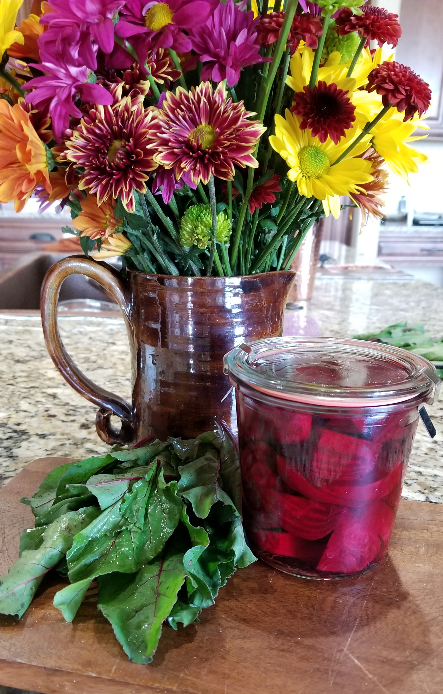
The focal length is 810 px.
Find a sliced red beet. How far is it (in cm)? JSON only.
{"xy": [339, 490], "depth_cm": 42.6}
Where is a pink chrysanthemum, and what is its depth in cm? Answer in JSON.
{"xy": [113, 151], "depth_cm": 41.6}
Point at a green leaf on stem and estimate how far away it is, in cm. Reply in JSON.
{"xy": [142, 603], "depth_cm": 41.1}
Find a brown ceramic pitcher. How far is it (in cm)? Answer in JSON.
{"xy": [170, 343], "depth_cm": 49.9}
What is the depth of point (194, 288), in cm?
48.4
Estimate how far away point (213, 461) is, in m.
0.473
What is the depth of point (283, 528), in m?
0.447
